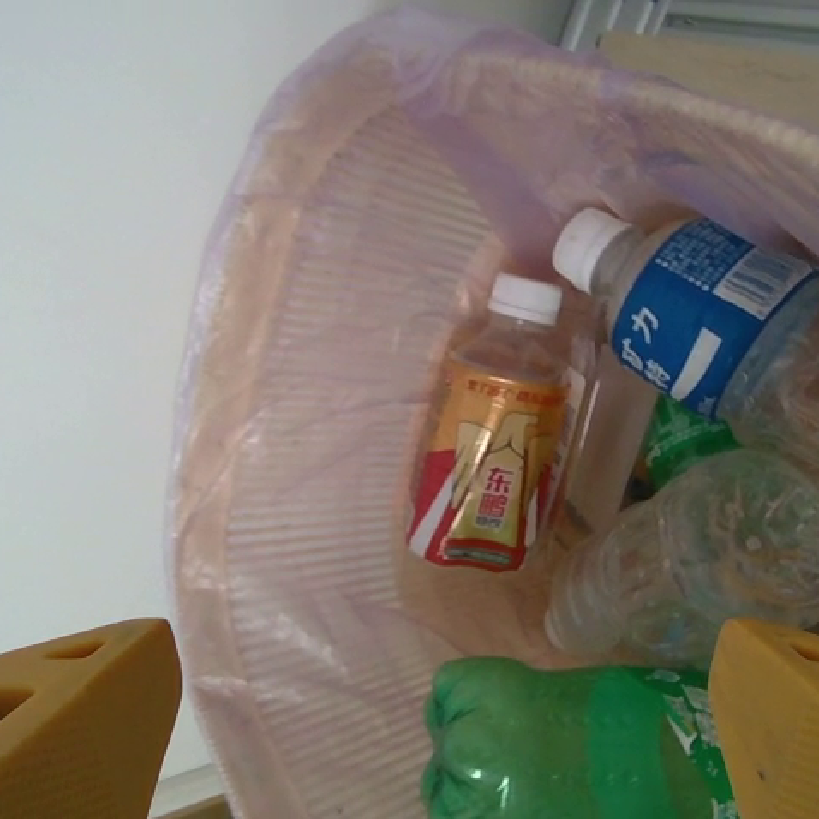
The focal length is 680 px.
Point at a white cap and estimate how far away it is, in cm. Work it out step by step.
Pixel: (521, 298)
Opposite edges: (492, 290), (558, 308)
Size in pixels = √((558 − 492)² + (308 − 290)²) = 68 px
Physical size ≈ 3.0 cm
Distance = focal length × physical size / size in pixels = 680 × 3.0 / 68 = 30.0 cm
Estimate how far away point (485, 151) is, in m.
0.228
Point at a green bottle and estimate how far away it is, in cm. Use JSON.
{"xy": [609, 744], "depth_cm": 22.7}
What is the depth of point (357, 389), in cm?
28.9
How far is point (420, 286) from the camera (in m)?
0.283
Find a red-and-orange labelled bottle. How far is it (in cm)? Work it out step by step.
Pixel: (490, 461)
Opposite edges: (471, 566), (528, 280)
Size in pixels = √((528 − 471)² + (566 − 280)²) = 292 px
Physical size ≈ 12.9 cm
Distance = focal length × physical size / size in pixels = 680 × 12.9 / 292 = 30.0 cm
